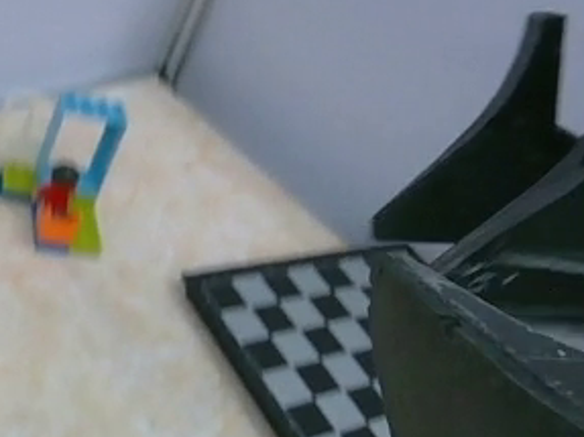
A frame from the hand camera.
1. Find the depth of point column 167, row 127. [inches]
41.6 in or so.
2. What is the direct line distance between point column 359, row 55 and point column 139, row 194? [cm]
Close to 30.2 cm.
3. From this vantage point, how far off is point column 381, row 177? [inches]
Roughly 41.7 in.
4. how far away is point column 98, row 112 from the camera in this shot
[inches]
It's about 31.7 in away.
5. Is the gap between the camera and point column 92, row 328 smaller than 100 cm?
Yes.
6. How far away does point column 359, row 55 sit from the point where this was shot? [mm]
It's 1030 mm away.
